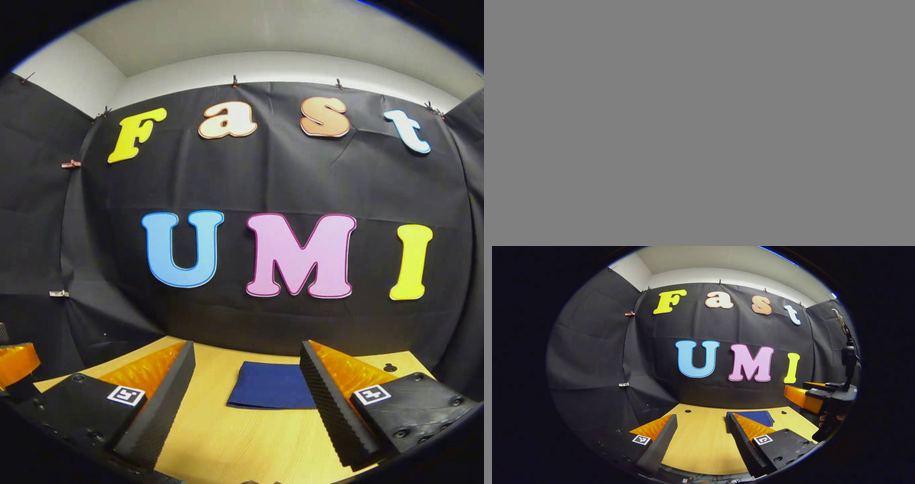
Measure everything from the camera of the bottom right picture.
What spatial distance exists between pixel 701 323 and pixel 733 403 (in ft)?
2.66

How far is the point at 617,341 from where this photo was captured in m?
0.62

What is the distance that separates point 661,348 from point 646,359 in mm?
174

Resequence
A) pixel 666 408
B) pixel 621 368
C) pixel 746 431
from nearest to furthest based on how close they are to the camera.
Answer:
pixel 746 431, pixel 621 368, pixel 666 408

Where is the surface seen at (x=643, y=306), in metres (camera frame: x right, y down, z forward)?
(-0.574, -0.662, 0.750)

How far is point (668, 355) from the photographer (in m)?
0.83

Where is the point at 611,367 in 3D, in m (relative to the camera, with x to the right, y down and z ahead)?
(-0.662, 0.009, 0.557)

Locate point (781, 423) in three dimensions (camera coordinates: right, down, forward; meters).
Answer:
(0.592, 0.486, 0.516)

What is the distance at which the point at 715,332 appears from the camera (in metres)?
0.77

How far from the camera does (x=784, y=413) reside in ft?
2.12

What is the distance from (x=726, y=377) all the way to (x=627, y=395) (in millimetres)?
824

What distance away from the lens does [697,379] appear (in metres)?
0.82

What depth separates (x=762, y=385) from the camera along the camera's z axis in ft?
2.48

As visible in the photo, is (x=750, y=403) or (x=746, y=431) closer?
(x=746, y=431)

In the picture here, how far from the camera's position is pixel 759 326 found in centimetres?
72.1

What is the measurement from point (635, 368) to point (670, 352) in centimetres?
35.2

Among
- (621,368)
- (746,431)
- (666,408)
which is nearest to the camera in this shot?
(746,431)

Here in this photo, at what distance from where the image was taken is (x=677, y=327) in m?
0.80

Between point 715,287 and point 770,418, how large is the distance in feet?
4.50

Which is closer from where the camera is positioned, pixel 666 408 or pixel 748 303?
pixel 748 303

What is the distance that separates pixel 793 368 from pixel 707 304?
1.00m

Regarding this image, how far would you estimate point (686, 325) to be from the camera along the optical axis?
0.79 meters
